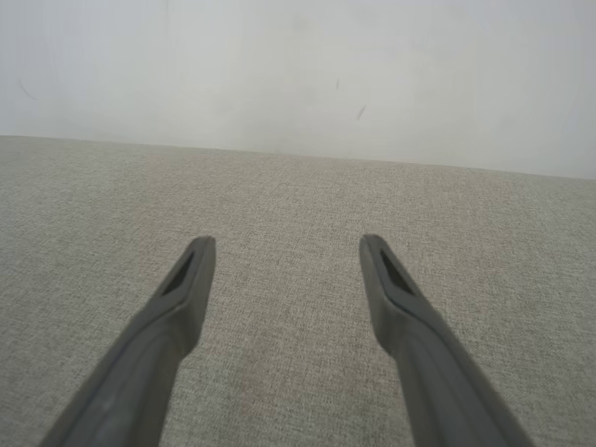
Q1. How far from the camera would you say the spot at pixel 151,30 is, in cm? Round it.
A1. The depth is 46 cm.

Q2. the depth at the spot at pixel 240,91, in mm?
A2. It's 476 mm away.

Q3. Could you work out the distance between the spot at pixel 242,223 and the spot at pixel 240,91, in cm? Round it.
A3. About 30 cm, straight-line.

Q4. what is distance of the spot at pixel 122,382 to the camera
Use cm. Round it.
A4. Maybe 7 cm.

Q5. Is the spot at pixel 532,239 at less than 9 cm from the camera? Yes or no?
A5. No

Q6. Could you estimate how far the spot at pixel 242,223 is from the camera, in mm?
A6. It's roughly 233 mm from the lens.

